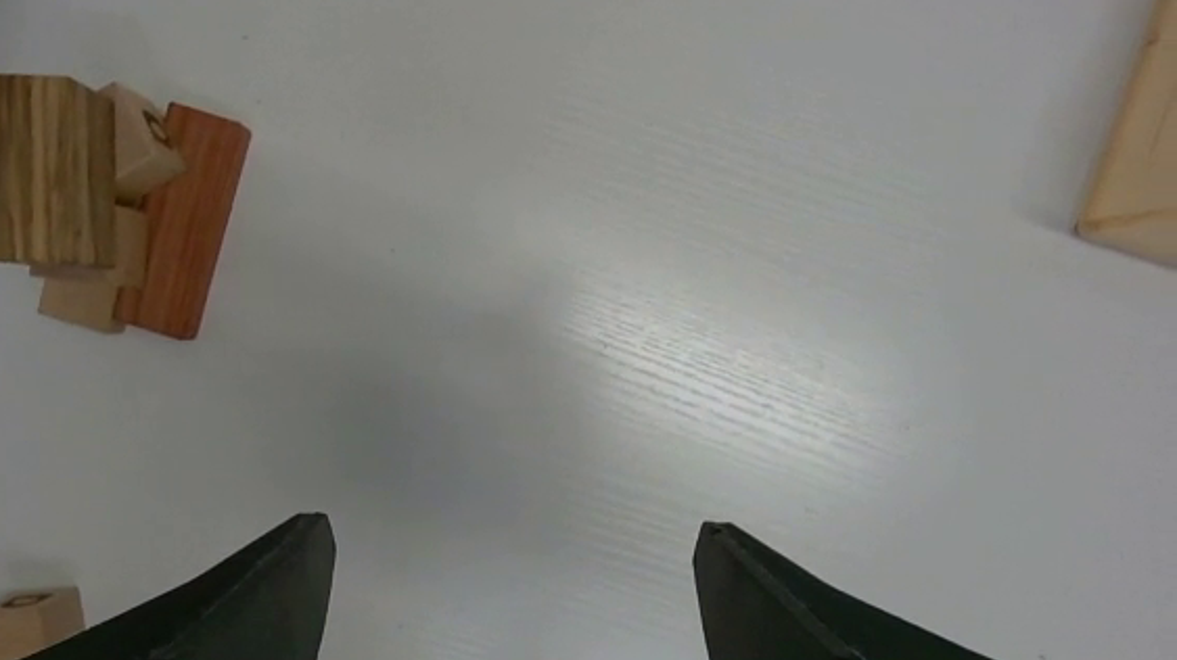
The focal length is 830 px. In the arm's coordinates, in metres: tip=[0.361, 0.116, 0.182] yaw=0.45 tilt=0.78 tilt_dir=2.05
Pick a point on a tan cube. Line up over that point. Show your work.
Tan cube: at (21, 625)
Going straight down, the gripper lands at: (525, 434)
Gap right in the picture ≈ -0.201 m
Gap up in the picture ≈ -0.074 m
Picture right, in the arm's axes = (cos(yaw), sin(yaw)) = (cos(0.45), sin(0.45)) = (0.900, 0.435)
Picture up, in the arm's axes = (-sin(yaw), cos(yaw)) = (-0.435, 0.900)
Move = gap right × picture right + gap up × picture up = -0.201 × (0.900, 0.435) + (-0.074) × (-0.435, 0.900) = (-0.149, -0.154) m
Goal = tip + move = (0.361, 0.116) + (-0.149, -0.154) = (0.212, -0.038) m
Distance to move = √((-0.149)² + (-0.154)²) = 0.214 m
Lined up already (within 0.02 m)? 0.214 ≥ 0.02, so no
